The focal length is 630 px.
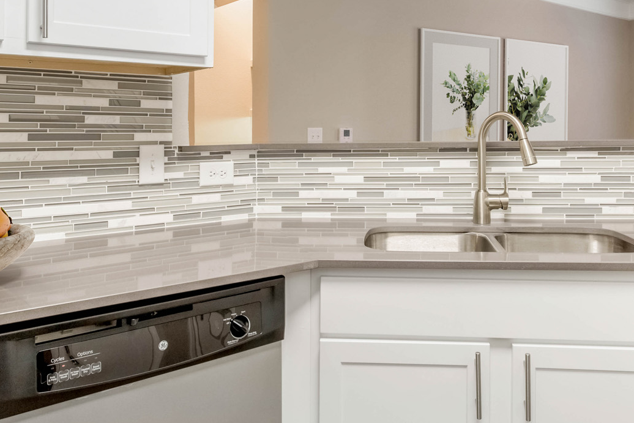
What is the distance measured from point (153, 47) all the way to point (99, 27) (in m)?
0.14

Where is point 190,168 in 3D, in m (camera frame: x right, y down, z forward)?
(-0.39, -0.14, 1.96)

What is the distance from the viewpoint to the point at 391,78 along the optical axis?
399 centimetres

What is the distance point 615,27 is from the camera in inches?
229

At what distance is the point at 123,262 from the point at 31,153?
1.52 feet

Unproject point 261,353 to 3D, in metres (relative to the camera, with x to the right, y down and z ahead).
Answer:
(-0.12, 0.31, 1.45)

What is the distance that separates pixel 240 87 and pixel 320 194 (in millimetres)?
2504

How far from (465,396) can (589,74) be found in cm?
488

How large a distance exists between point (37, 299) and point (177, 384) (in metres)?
0.32

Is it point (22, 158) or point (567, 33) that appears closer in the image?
point (22, 158)

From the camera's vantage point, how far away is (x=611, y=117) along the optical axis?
5.83m

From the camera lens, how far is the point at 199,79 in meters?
4.18

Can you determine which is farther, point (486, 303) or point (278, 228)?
point (278, 228)

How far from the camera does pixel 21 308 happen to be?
1097 millimetres

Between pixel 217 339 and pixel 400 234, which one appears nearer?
pixel 217 339

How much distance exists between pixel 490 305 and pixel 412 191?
2.25 feet

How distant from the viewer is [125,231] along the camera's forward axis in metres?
1.83

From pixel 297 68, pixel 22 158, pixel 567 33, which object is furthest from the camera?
pixel 567 33

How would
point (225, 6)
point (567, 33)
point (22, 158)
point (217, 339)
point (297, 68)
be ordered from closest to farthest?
1. point (217, 339)
2. point (22, 158)
3. point (297, 68)
4. point (225, 6)
5. point (567, 33)

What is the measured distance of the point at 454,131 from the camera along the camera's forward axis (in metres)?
4.34

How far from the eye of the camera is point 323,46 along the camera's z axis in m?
3.64

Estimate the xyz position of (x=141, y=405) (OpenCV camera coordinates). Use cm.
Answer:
(-33, 36, 125)

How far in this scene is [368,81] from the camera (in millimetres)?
3873
